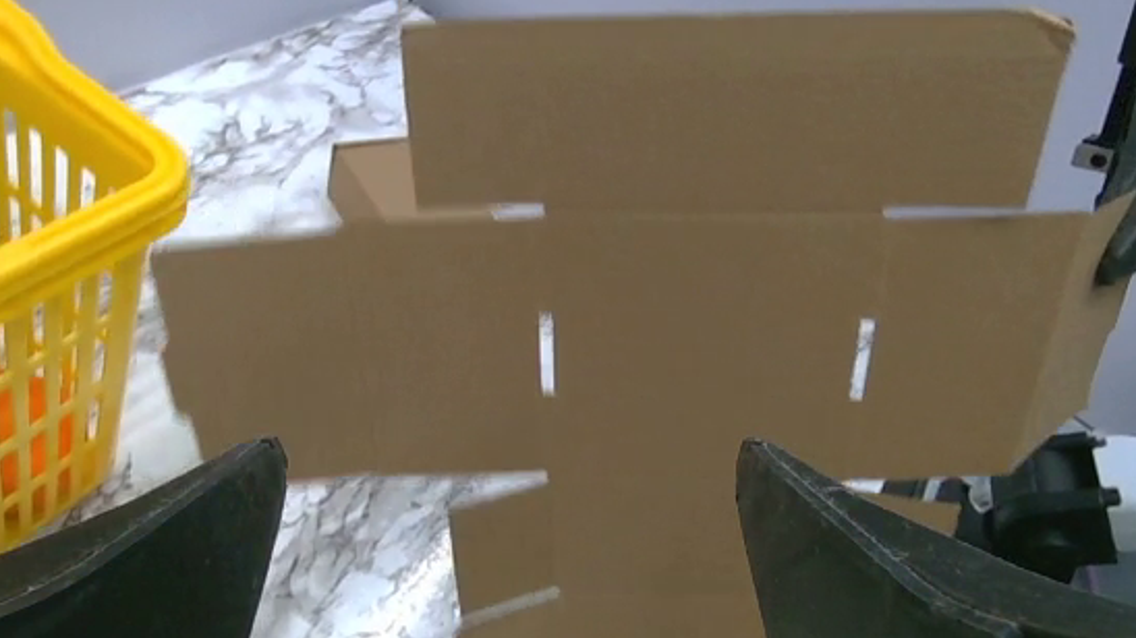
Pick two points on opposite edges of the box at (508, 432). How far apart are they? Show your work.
Physical span ≈ 28.2 cm
Endpoints: (201, 439), (1061, 421)
Apparent span = sqrt((1061 - 201)^2 + (439 - 421)^2) = 860 px
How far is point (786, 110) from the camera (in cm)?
21.2
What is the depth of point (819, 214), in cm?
22.5
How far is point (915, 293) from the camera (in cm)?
23.7
